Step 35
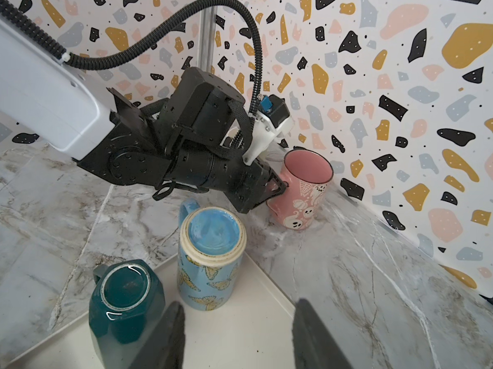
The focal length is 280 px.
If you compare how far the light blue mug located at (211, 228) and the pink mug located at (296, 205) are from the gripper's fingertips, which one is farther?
The pink mug
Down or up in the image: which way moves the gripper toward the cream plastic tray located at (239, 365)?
Down
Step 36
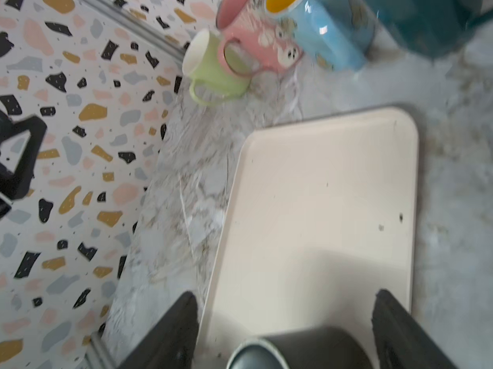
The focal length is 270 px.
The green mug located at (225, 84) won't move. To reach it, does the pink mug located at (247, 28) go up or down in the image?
Down
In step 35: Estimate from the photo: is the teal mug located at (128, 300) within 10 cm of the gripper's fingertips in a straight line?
No
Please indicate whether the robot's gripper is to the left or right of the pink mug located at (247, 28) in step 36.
Right
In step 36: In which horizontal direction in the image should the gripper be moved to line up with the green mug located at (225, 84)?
Left
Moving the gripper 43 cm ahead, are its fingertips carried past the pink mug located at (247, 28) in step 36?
Yes
